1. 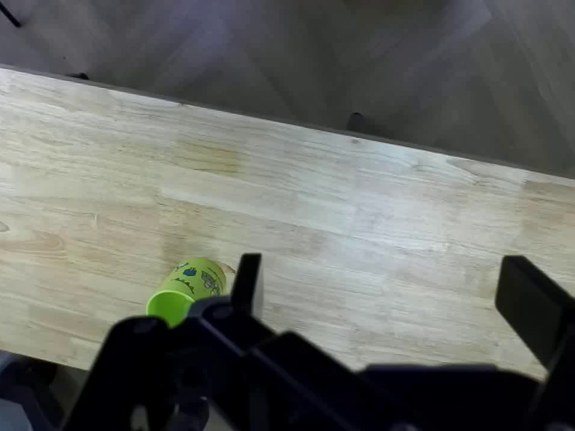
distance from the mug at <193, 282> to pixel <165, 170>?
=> around 16.2 cm
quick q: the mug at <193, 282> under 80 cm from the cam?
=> yes
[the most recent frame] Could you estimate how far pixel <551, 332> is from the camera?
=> around 12.5 cm
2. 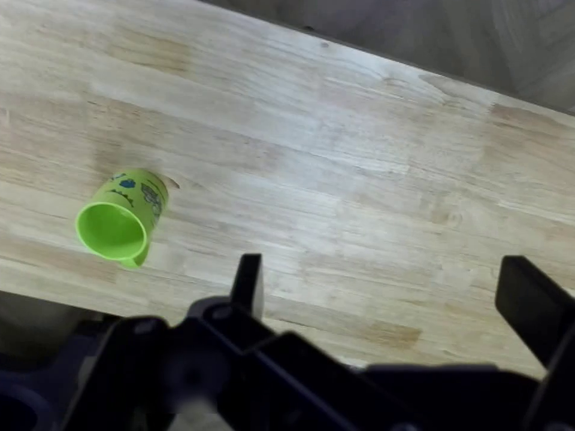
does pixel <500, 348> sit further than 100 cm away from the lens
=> no
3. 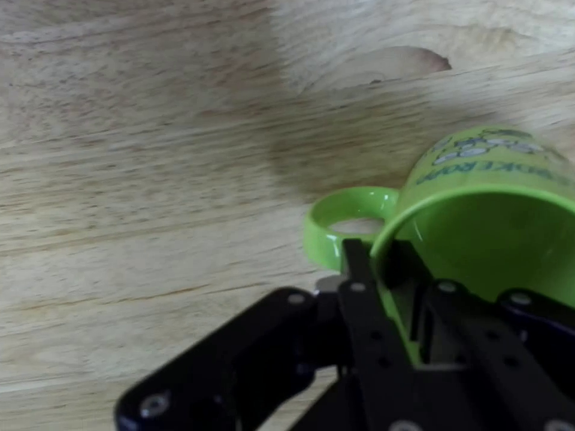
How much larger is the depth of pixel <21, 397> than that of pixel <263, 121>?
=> around 6.1 cm
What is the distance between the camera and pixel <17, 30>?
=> around 21.1 cm
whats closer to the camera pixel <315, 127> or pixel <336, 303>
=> pixel <336, 303>
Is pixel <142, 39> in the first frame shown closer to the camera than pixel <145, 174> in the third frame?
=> no
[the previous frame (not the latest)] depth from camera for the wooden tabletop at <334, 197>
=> around 60.6 cm
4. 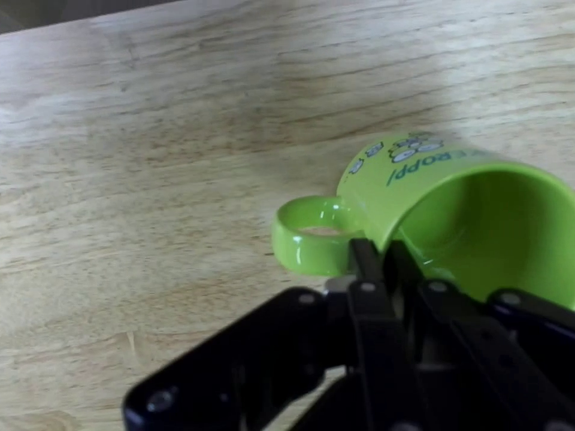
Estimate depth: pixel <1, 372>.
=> around 30.6 cm
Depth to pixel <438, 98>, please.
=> around 24.5 cm
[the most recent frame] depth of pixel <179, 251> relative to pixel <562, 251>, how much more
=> around 10.4 cm
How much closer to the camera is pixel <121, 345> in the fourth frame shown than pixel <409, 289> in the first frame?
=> 33.8 cm
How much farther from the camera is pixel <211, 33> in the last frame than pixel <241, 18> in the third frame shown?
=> 3.8 cm
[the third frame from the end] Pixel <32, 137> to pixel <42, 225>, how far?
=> around 14.1 cm
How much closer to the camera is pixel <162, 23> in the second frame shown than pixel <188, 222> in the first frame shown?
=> 15.0 cm
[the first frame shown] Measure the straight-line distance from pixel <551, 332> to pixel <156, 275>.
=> around 64.3 cm
